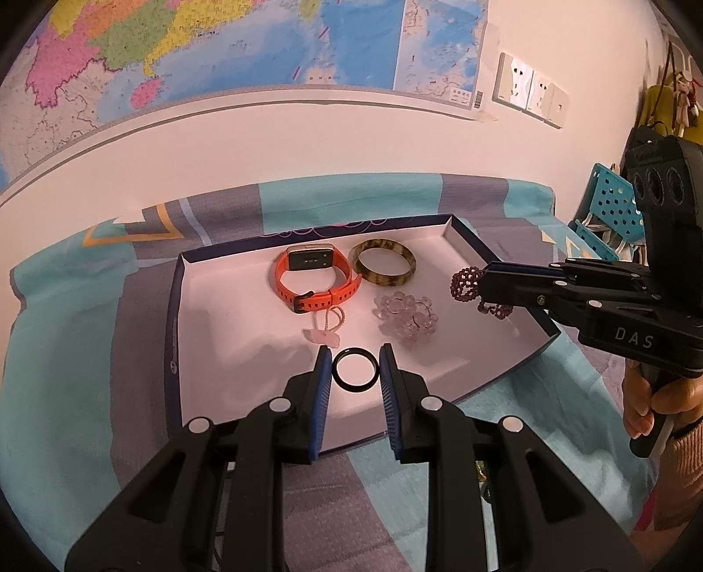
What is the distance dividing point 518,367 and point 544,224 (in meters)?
0.36

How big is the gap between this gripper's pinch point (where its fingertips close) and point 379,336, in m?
0.08

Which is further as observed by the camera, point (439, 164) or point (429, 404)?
point (439, 164)

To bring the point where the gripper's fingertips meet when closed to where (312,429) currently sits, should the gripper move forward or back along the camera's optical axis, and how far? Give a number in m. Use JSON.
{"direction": "back", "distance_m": 0.058}

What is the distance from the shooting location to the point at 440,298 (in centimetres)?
24.2

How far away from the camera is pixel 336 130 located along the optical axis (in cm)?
27.7

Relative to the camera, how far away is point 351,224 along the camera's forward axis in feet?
0.86

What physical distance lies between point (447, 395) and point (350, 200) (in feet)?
0.81

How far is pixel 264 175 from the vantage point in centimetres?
28.1

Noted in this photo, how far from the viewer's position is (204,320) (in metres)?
0.19

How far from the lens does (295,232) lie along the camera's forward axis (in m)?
0.24

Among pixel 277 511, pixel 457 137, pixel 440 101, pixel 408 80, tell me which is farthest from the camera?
pixel 457 137

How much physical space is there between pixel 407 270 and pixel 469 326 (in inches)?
3.23

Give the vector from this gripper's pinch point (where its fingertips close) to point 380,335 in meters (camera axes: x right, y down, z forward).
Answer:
(0.021, 0.005, 0.077)

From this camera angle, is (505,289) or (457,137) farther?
(457,137)

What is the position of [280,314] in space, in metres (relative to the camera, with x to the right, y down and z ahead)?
(-0.058, 0.024, 0.210)

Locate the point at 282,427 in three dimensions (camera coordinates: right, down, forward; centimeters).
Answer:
(-2.1, 4.3, 7.2)

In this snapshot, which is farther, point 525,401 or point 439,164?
point 439,164

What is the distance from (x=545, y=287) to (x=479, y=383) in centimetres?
10.1

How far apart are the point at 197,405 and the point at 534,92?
0.61 meters

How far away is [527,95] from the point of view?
0.30m

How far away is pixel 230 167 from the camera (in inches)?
10.17

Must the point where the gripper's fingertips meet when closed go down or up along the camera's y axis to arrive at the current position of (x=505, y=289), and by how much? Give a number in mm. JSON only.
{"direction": "up", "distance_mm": 32}

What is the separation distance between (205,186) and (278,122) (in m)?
0.11

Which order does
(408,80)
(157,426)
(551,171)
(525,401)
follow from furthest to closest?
(551,171) > (408,80) > (525,401) > (157,426)

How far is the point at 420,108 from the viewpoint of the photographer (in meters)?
0.29

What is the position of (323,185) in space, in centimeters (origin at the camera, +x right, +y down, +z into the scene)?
(-3.6, -11.8, 30.5)
